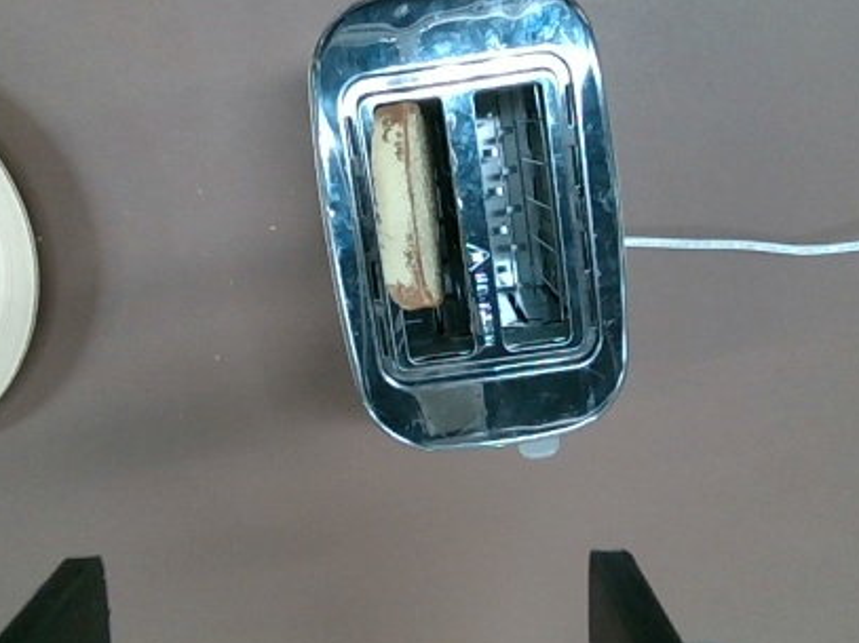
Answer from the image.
If the toast at (412, 205) were turned to face the shiny toaster at (600, 184), would it be facing to the right or left in the photo?
[A] right
[B] left
A

To stop the toast at (412, 205) from being pushed sideways into the shiny toaster at (600, 184), which side of the toast at (412, 205) should a stopper go on, left or right, as the camera sees it?
[A] right
[B] left
A

